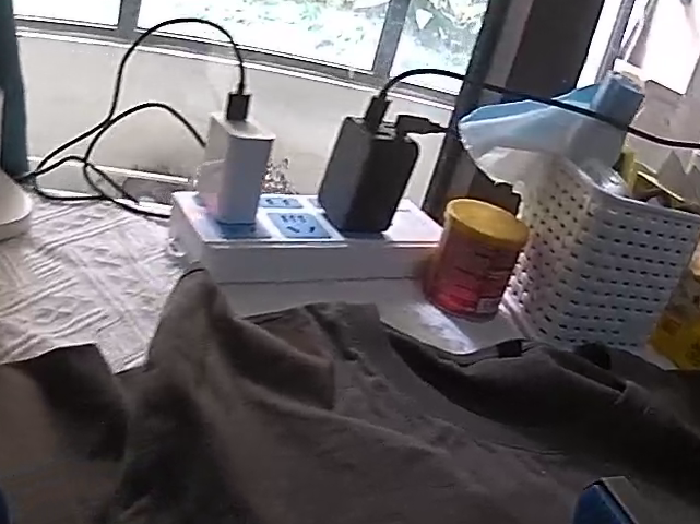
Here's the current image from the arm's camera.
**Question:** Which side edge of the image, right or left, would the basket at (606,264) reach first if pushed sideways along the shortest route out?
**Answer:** right

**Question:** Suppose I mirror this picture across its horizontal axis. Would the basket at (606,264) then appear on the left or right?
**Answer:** right

